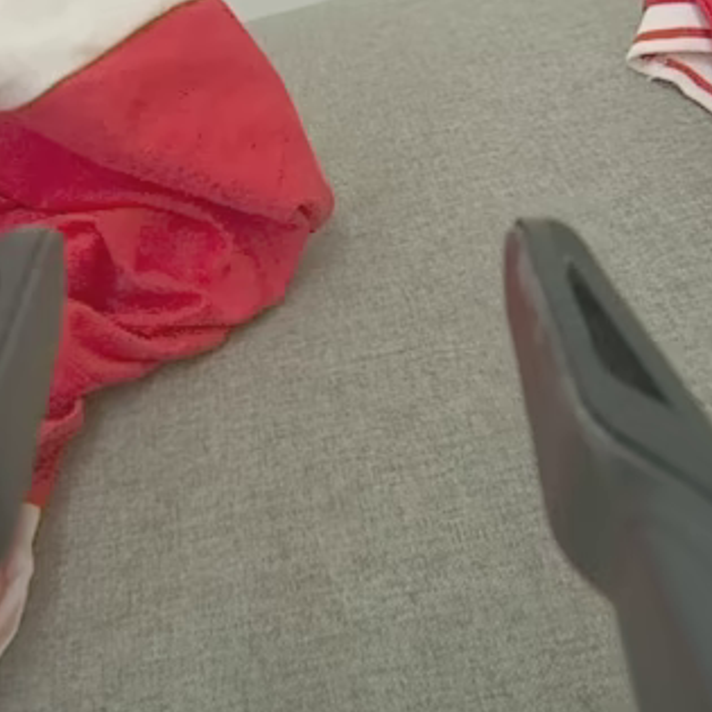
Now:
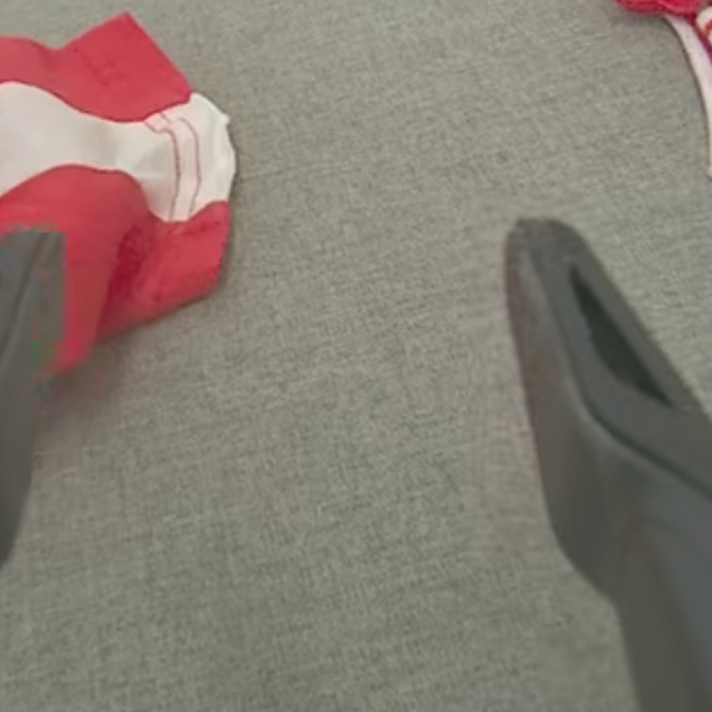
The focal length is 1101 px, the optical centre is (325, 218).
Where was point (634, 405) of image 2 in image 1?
on the gripper
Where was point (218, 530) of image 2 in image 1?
out of view
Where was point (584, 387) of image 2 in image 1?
on the gripper
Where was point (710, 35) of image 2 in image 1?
out of view
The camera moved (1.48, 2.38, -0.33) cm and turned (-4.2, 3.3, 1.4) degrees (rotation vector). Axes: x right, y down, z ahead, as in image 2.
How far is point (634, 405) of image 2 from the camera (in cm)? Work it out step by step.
In image 1: it moves with the camera, so can't triangulate
Depth by eye ≈ 8.6 cm
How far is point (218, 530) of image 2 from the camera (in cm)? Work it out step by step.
In image 1: out of view, so can't triangulate
Depth by eye ≈ 20.3 cm
